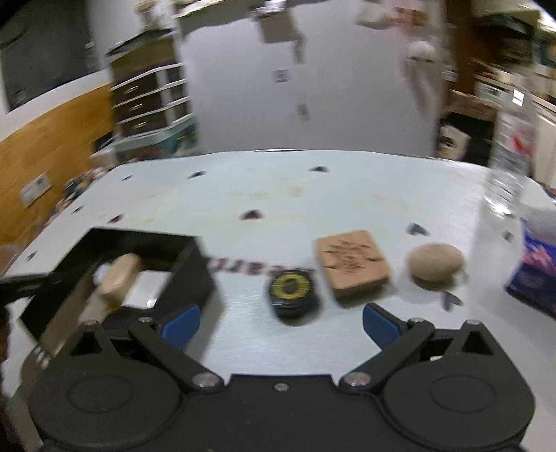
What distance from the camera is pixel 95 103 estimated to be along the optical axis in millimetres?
996

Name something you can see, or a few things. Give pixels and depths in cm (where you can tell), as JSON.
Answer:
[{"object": "round wooden knob", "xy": [434, 264], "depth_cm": 22.9}, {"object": "box", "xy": [189, 275], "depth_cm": 22.8}, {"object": "blue packet", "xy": [532, 275]}, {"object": "wooden carved block", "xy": [351, 266], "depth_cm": 25.2}]

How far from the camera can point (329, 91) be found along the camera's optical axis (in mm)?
922

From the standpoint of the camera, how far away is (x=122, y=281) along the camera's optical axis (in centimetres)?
24.4

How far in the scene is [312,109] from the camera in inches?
39.17

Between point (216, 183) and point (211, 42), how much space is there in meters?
0.89

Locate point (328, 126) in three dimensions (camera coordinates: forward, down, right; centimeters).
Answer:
(101.9, -49.1, 18.9)

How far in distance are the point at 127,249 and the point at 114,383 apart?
0.963ft

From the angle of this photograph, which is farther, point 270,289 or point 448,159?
point 448,159

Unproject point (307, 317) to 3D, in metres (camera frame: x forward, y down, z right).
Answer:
(0.236, 0.072, 0.022)

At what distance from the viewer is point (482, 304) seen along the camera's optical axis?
20.7cm

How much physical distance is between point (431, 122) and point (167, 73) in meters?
1.15

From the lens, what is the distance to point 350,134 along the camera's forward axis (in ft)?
3.32

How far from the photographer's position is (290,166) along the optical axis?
48.7cm

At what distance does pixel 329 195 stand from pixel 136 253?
0.29 m

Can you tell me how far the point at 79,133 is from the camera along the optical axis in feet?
3.13

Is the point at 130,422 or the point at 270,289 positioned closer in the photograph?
the point at 130,422

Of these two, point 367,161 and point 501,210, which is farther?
point 367,161
